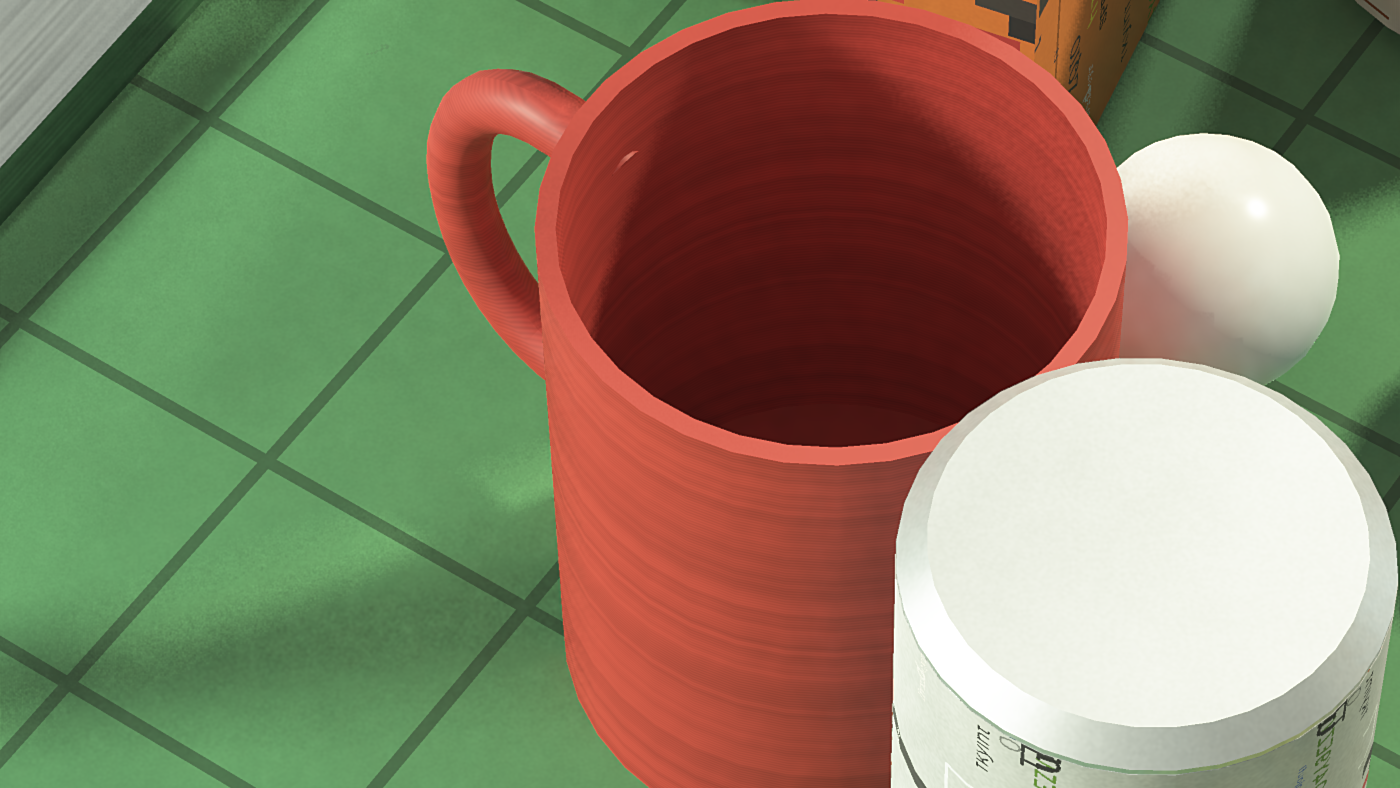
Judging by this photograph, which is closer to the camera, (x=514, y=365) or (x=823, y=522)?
(x=823, y=522)

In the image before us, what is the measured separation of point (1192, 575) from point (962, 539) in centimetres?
3.0

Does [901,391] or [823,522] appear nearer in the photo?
[823,522]

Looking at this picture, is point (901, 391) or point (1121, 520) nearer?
point (1121, 520)

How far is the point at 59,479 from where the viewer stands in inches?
32.98

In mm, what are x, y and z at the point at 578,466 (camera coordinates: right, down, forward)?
(-18, 11, 750)

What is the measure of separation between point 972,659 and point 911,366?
16.3cm

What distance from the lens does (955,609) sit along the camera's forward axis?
26.48 inches

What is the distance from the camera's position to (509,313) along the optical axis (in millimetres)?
816

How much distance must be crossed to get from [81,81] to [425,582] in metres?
0.113

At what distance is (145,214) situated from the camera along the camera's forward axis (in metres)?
0.870

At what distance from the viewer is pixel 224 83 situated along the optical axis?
0.886 metres

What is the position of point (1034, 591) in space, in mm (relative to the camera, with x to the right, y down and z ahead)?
(44, 26, 674)

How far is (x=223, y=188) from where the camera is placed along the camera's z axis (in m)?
0.873

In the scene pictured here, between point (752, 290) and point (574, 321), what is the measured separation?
0.288 ft

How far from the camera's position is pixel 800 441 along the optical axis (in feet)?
2.737

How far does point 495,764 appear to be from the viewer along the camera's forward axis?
804mm

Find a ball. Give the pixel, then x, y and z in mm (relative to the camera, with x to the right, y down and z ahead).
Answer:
[1224,257], at (82, -21, 811)
